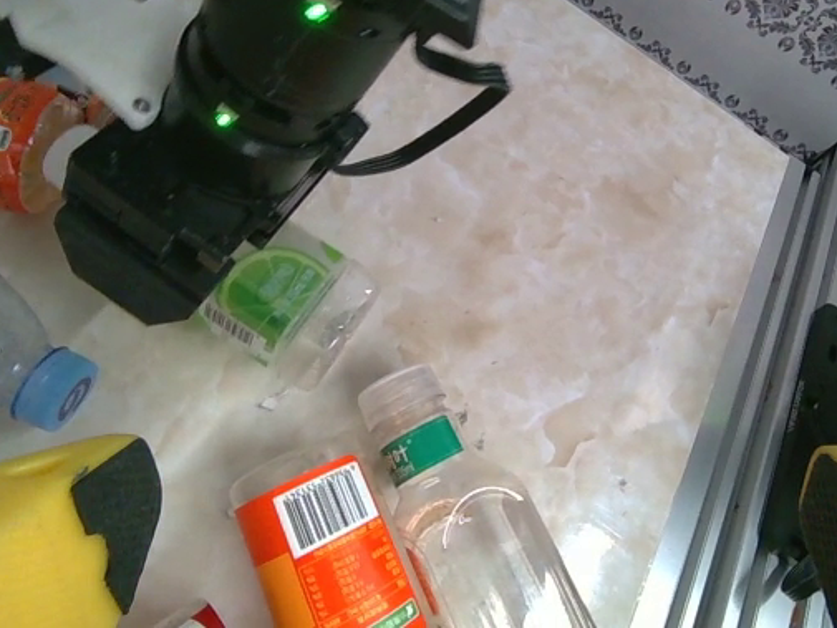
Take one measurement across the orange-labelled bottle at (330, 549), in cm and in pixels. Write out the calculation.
True size ≈ 5.5 cm
Edges: (258, 576), (393, 526)
Apparent size = sqrt((393 - 258)^2 + (576 - 526)^2) = 144 px
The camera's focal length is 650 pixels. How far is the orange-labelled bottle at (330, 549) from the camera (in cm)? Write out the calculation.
Distance from the camera = focal length * true size / apparent size = 650 * 5.5 / 144 = 24.8 cm
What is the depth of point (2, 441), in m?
0.280
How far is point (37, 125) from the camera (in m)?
0.296
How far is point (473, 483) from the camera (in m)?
0.293
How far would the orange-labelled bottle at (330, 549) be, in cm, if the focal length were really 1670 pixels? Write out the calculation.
Distance from the camera = focal length * true size / apparent size = 1670 * 5.5 / 144 = 63.8 cm
